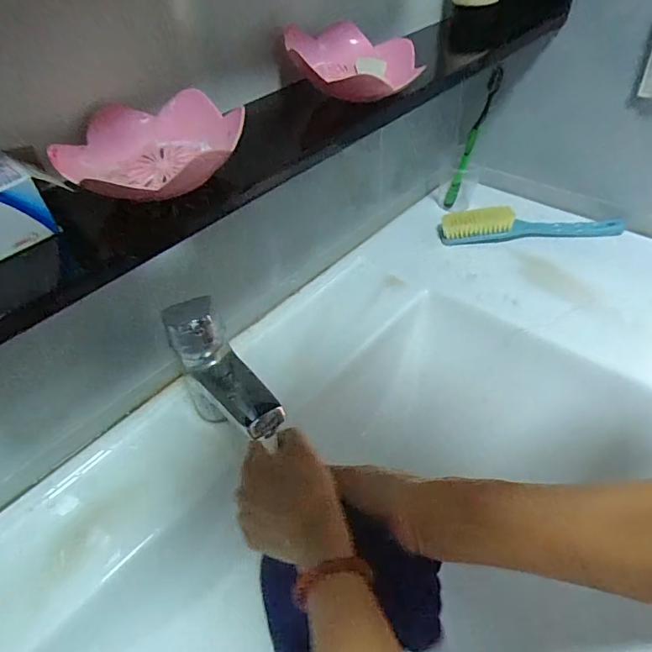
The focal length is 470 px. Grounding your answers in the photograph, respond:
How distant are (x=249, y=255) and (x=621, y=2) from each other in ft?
1.54

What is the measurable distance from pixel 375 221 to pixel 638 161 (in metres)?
0.32

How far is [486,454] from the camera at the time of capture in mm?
494

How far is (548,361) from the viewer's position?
1.650 ft

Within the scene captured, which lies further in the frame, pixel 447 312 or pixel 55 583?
pixel 447 312

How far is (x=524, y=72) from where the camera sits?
58.8 centimetres

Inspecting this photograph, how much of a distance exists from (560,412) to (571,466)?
0.175 feet

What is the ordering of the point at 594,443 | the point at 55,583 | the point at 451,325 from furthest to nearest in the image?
the point at 451,325, the point at 594,443, the point at 55,583

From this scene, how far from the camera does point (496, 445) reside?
494 mm

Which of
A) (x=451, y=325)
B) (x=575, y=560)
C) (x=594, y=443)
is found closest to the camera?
(x=575, y=560)

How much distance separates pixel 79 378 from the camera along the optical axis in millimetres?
431

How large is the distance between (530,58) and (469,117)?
0.311 ft

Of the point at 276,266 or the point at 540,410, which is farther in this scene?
the point at 276,266

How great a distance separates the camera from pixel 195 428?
46.1 cm

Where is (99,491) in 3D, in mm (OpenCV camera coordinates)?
(-204, 149, 421)

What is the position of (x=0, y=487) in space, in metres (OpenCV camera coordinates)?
(-0.279, 0.139, 0.402)

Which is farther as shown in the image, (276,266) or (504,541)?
(276,266)

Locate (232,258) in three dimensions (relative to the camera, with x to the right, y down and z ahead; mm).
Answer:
(-98, -71, 491)

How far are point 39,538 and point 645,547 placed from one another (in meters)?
0.45

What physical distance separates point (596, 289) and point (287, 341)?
14.35 inches

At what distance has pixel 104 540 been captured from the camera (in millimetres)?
395

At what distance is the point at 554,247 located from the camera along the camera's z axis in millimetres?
614

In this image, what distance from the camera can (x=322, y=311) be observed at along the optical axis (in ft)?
1.84
